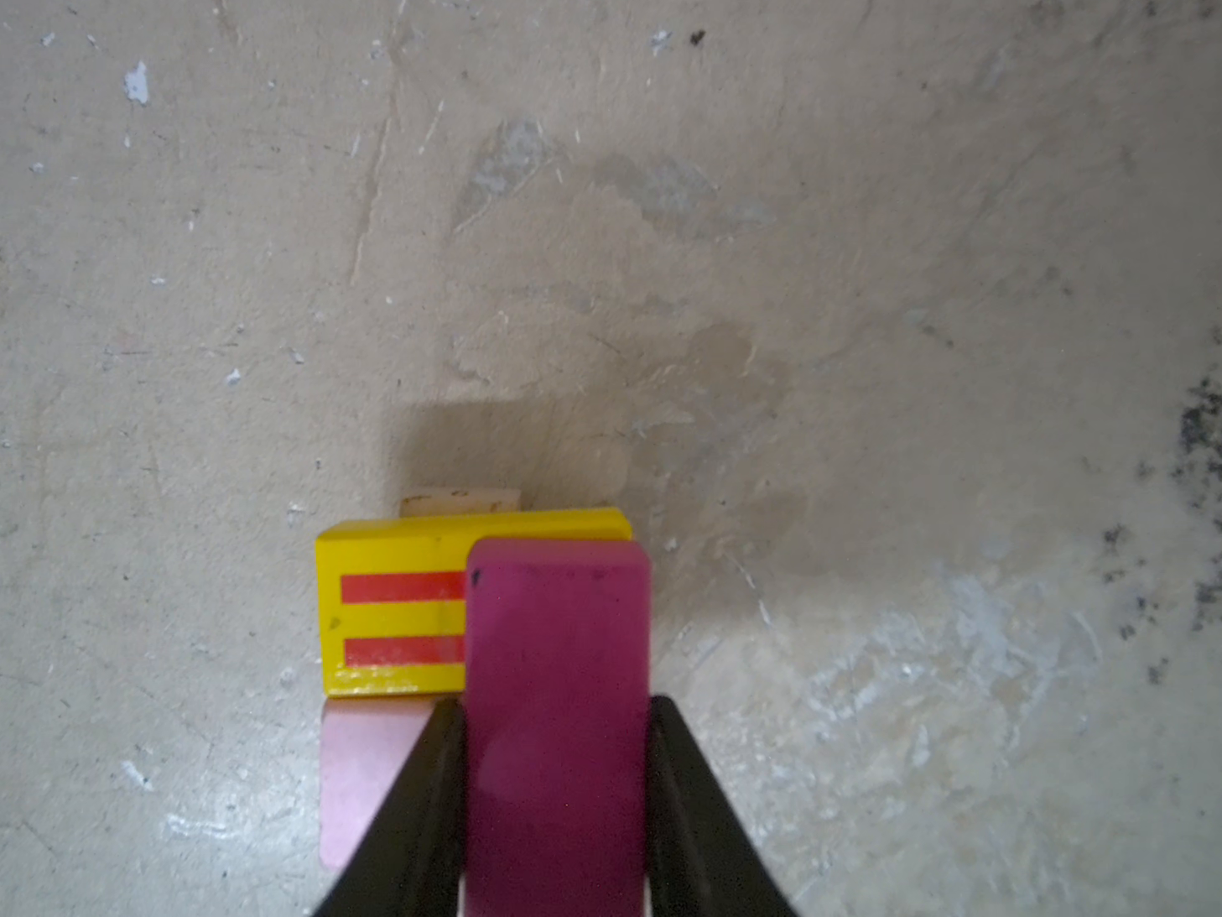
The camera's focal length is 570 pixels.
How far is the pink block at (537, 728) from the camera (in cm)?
8.6
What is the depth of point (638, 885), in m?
0.08
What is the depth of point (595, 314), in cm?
13.0
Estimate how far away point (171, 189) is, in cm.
13.1
